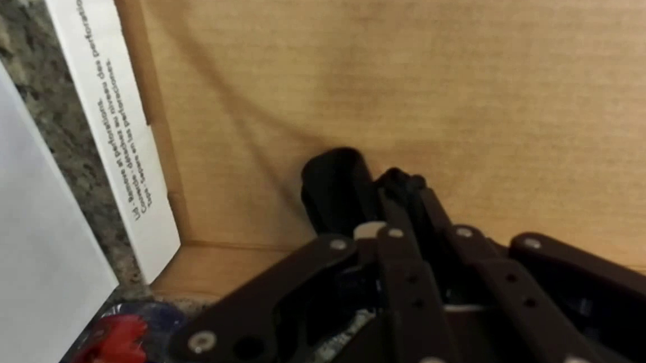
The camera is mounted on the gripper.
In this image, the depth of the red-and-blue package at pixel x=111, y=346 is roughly 26 cm.
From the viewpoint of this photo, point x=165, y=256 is 24 cm away.
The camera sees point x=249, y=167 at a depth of 22 cm.
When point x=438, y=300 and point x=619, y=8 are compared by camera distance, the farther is point x=619, y=8.
